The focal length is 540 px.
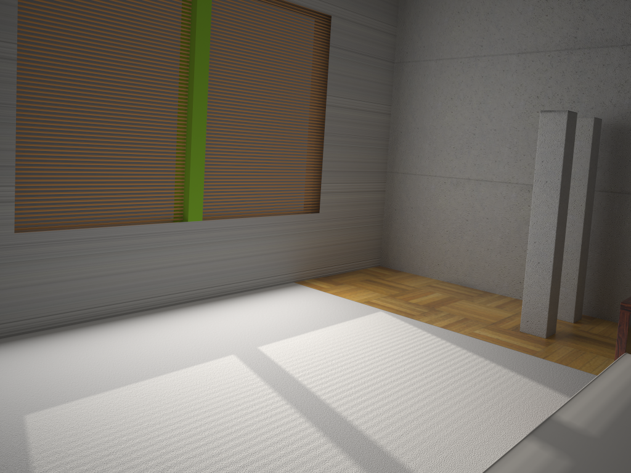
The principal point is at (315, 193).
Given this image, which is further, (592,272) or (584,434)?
(592,272)

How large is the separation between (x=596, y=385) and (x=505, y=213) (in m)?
3.40

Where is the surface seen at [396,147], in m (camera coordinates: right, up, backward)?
(0.91, 0.51, -6.09)

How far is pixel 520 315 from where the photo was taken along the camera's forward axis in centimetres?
462

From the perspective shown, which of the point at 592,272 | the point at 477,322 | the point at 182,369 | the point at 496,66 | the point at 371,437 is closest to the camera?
the point at 371,437

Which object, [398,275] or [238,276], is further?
[398,275]

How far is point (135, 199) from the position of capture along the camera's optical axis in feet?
13.4

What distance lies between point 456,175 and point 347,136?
46.5 inches

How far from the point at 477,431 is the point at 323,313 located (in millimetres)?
1869

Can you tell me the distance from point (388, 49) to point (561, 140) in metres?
2.56

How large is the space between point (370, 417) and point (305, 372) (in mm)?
599

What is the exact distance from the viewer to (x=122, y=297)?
3991 millimetres

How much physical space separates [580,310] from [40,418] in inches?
160

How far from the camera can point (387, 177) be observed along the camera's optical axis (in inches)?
244

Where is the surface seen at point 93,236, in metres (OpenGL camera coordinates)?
(-1.54, -0.30, -3.78)

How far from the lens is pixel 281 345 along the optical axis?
359cm

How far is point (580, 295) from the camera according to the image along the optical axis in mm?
4537

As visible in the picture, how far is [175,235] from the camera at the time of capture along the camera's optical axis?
4.26 m

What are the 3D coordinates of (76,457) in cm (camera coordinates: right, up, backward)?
(-97, -108, -222)

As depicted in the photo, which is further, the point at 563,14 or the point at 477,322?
the point at 563,14

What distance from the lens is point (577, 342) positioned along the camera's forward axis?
158 inches

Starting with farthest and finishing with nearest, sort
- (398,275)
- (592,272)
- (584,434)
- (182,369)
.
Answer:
(398,275) → (592,272) → (182,369) → (584,434)

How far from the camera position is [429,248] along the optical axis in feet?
19.1
